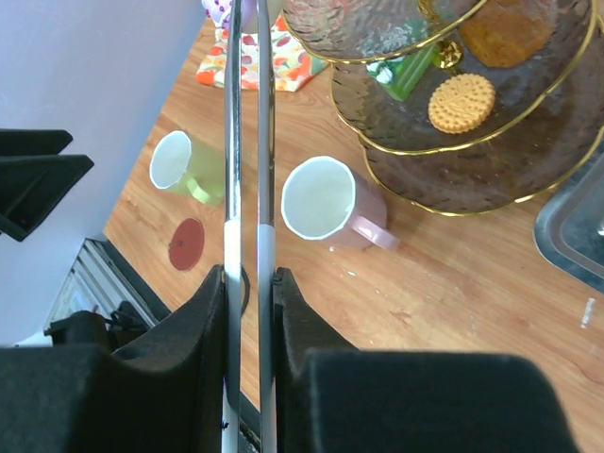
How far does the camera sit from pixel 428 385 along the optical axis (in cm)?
3.3

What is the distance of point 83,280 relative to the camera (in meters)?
0.792

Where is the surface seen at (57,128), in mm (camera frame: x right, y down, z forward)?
(-433, -173, 682)

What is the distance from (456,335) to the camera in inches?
16.02

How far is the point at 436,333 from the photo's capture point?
16.42 inches

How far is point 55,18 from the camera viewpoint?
0.611 m

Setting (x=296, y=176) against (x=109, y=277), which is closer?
(x=296, y=176)

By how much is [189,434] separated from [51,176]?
325mm

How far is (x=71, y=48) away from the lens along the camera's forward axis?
2.114 ft

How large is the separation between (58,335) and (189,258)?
0.210 meters

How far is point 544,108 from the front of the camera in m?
0.408

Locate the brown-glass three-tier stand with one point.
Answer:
[527,151]

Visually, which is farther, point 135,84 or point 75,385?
point 135,84

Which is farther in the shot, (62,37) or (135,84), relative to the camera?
(135,84)

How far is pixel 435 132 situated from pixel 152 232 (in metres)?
0.533

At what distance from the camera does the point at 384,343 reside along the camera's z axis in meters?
0.443

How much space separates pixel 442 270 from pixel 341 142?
0.672 feet

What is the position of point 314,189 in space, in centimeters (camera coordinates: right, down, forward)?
(1.3, -3.9, 43.0)
